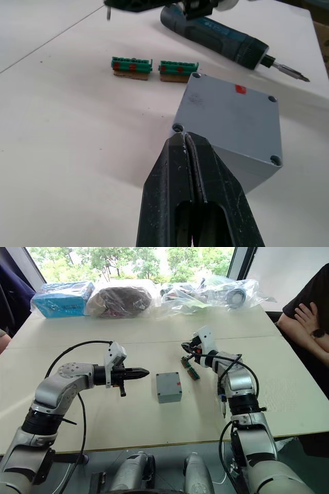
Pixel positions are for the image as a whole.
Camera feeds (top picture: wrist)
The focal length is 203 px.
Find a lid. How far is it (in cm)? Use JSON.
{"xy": [232, 110], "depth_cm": 14.7}
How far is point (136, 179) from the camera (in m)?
0.17
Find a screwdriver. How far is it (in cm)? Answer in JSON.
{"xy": [216, 36], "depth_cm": 29.4}
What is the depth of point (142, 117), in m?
0.21
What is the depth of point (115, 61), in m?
0.24
